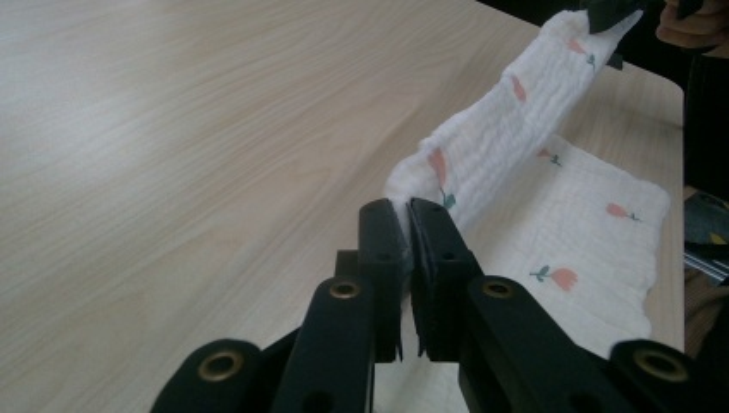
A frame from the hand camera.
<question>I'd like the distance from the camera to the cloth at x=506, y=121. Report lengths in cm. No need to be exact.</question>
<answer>~19 cm</answer>
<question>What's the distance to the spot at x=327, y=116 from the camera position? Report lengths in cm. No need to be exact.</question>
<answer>~30 cm</answer>
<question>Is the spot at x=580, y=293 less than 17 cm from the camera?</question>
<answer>no</answer>
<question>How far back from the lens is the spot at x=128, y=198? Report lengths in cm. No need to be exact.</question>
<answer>~21 cm</answer>
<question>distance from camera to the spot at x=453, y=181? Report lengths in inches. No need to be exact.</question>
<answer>~6 in</answer>
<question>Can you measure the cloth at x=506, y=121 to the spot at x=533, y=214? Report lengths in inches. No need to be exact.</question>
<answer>~4 in</answer>
